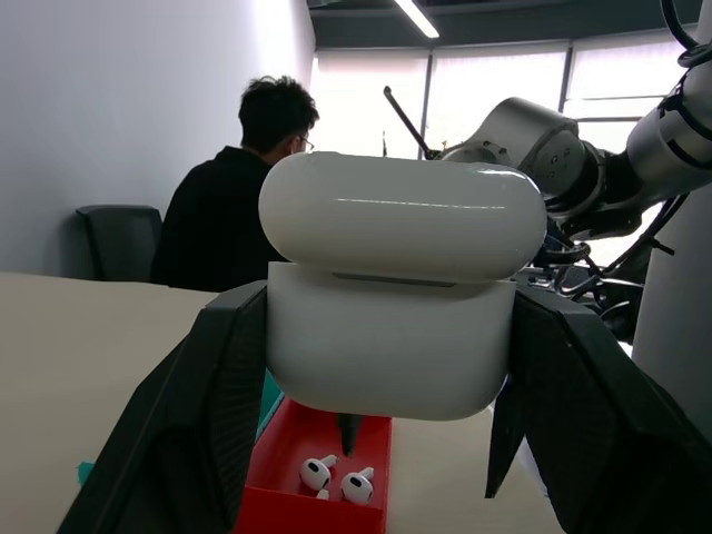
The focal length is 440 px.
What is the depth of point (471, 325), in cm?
8.4
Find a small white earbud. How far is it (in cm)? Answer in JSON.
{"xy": [357, 488], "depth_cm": 27.6}
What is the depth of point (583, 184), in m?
0.32
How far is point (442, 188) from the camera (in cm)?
7.9
